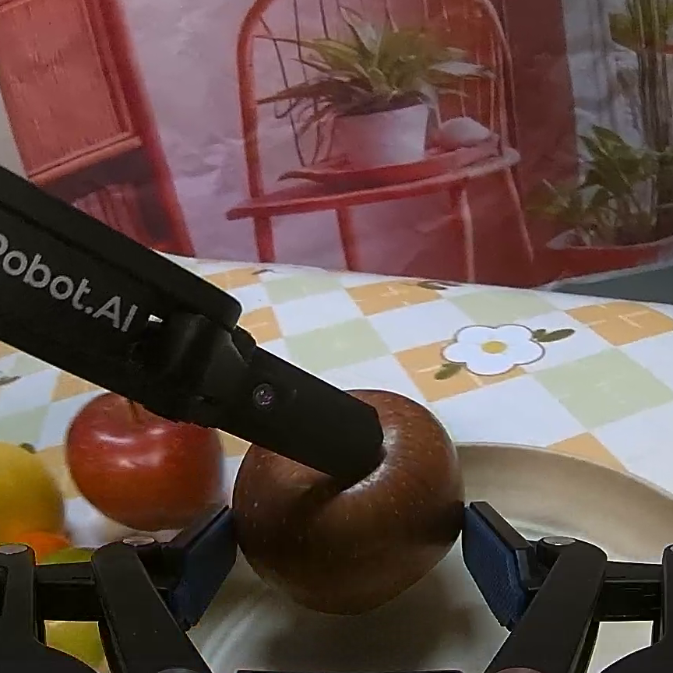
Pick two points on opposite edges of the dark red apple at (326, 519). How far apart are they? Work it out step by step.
Real size ≈ 5.6 cm
Edge pixels: (249, 562), (455, 450)
Size in the image = sqrt((455 - 249)^2 + (562 - 450)^2) = 234 px
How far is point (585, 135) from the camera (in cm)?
85.2
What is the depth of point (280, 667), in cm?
16.7
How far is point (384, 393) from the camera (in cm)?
14.3
